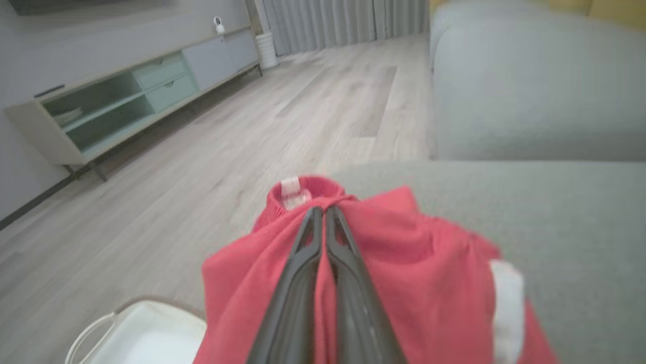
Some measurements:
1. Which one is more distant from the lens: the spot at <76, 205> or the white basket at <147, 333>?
The spot at <76, 205>
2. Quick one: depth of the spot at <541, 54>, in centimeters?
Approximately 55.9 centimeters
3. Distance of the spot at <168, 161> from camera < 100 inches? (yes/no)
Yes
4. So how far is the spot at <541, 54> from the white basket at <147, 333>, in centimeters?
Approximately 109.2 centimeters
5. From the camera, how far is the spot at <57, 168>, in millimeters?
Approximately 1461 millimeters
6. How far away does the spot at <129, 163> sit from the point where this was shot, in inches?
Approximately 61.2 inches
